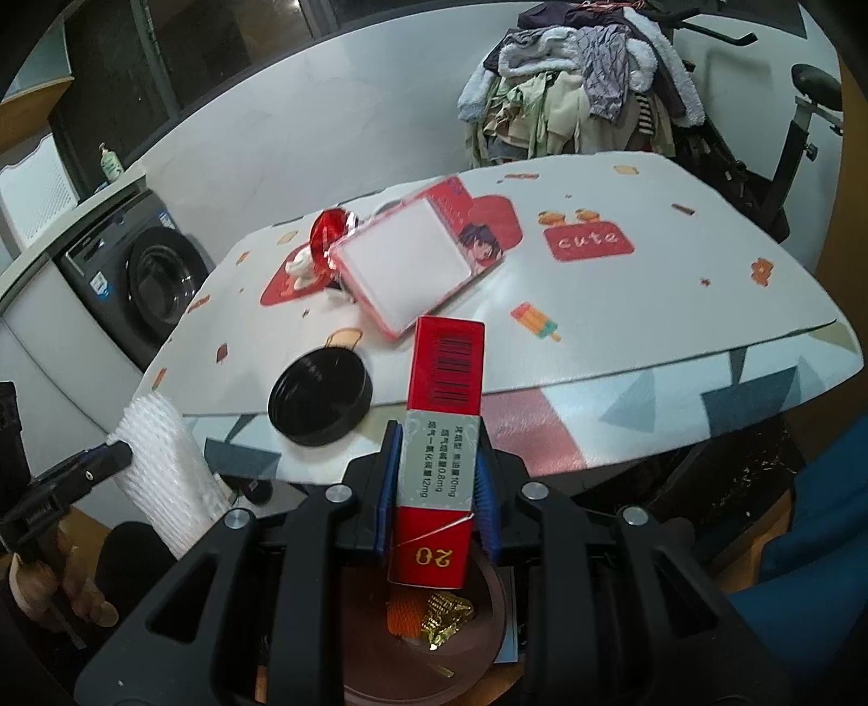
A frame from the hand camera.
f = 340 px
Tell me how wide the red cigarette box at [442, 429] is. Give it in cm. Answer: 2.3 cm
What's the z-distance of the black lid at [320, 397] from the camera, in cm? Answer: 27.9 cm
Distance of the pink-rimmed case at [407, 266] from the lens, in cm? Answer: 29.0 cm
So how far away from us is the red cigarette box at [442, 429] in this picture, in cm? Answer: 9.8 cm
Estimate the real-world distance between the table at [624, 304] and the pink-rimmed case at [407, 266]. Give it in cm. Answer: 19.4 cm
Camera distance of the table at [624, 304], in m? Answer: 0.254 m
